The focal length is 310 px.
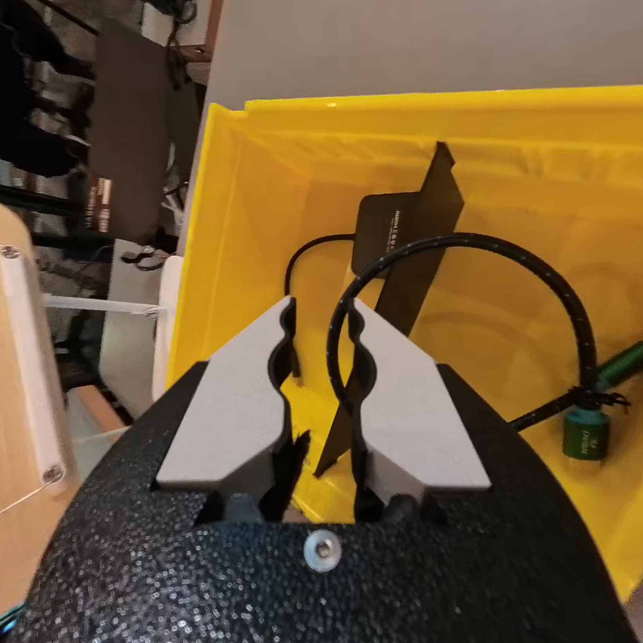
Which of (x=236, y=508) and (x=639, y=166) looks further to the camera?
(x=639, y=166)

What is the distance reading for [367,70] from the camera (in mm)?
254

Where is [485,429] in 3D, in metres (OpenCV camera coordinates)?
(0.039, 0.026, 0.074)

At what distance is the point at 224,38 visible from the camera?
13.64 inches

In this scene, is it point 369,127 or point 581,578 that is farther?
point 369,127

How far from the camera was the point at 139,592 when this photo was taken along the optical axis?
4.3cm

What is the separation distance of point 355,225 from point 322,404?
15.9cm

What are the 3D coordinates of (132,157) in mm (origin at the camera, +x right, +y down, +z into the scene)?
(-260, -225, 438)

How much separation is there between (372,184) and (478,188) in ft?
0.270

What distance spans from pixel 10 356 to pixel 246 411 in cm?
30.0

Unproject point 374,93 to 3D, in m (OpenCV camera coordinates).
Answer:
(0.041, -0.178, 0.253)

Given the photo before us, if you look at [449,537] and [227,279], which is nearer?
[449,537]

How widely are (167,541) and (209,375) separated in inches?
1.76

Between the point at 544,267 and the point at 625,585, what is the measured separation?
147 millimetres

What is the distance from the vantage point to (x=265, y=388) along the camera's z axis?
85 mm

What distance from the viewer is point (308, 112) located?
0.169 metres

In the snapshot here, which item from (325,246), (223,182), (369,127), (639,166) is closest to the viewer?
(639,166)

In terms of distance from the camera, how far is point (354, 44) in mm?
260

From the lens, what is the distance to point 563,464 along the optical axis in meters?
0.188

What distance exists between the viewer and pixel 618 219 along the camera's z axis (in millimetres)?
168

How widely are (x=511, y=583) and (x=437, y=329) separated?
0.194 m

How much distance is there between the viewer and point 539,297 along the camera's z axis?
0.193 m

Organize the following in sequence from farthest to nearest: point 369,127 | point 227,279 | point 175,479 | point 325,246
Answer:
point 325,246 > point 227,279 > point 369,127 > point 175,479
